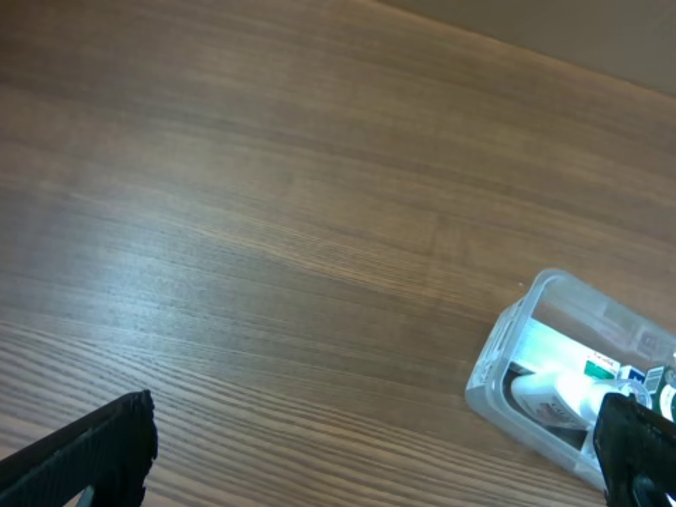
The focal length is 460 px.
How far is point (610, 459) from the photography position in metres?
0.085

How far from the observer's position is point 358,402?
0.416 metres

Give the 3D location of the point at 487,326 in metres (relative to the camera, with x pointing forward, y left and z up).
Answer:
(0.451, -0.152, -0.074)

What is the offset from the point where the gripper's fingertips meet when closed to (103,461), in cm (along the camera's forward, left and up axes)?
(-1.3, 4.8, -0.2)

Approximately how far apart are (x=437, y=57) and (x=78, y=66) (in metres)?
0.413

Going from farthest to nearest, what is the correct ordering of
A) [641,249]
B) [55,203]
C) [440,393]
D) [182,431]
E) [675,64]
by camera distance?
[675,64] > [641,249] > [55,203] > [440,393] > [182,431]

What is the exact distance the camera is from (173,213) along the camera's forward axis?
18.39 inches

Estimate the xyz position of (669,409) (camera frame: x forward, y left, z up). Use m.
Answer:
(0.362, -0.282, -0.133)

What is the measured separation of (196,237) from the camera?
1.508 ft

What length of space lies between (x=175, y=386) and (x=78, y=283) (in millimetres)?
132

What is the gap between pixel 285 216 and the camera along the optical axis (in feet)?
1.561

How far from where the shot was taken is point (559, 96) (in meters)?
0.568

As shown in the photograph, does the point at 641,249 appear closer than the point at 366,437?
No

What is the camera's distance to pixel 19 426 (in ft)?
1.279

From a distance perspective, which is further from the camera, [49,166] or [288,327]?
[49,166]

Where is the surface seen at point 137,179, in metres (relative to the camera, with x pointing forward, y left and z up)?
(0.477, 0.200, 0.074)

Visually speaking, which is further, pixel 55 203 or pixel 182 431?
pixel 55 203

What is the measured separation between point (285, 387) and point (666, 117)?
0.596 meters

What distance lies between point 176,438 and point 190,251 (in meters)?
0.169

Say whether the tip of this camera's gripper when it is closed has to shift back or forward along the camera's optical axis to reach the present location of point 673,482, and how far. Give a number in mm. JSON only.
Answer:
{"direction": "back", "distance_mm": 28}

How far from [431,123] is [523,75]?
0.157 m

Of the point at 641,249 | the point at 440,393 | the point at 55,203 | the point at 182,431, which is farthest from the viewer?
the point at 641,249

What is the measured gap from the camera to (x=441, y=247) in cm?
47.8

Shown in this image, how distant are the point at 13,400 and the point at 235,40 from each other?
43.0 cm

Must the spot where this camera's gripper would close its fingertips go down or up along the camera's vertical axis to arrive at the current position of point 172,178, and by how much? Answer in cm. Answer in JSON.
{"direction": "up", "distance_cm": 11.1}

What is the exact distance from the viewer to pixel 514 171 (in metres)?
0.521

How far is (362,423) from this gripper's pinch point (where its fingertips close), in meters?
0.337
